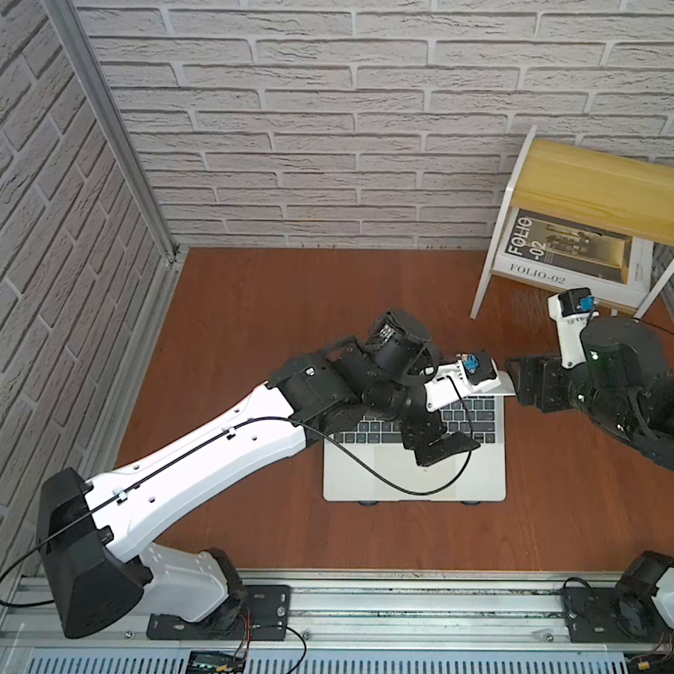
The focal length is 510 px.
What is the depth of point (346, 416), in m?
0.503
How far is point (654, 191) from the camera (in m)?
0.870
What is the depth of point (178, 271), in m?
1.202
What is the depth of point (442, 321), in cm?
110.3
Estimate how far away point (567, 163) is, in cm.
92.0
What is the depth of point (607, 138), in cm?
103.6
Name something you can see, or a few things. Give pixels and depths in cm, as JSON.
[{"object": "Folio 02 book", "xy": [542, 246], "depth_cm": 96.2}]
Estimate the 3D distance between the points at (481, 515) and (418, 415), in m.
0.358
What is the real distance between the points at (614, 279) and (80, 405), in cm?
98.3
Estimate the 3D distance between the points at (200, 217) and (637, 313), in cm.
94.9
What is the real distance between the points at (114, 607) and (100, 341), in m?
0.661
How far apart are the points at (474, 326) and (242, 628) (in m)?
0.678
